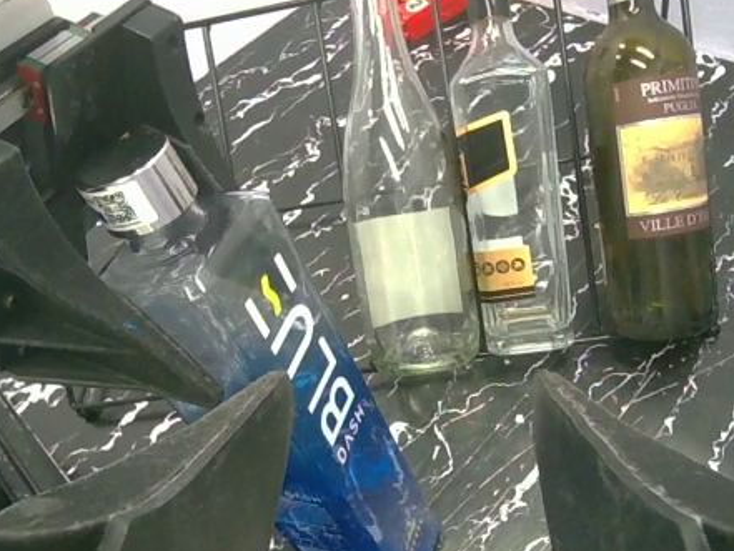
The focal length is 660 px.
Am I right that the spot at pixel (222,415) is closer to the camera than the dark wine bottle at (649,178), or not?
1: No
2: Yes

2

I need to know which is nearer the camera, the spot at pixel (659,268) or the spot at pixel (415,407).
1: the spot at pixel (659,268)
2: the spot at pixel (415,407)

1

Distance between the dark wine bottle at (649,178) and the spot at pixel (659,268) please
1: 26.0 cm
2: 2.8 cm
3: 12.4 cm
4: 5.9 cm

4

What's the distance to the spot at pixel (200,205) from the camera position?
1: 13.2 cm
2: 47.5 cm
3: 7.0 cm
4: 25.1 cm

4

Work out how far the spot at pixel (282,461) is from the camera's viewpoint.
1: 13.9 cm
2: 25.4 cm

1

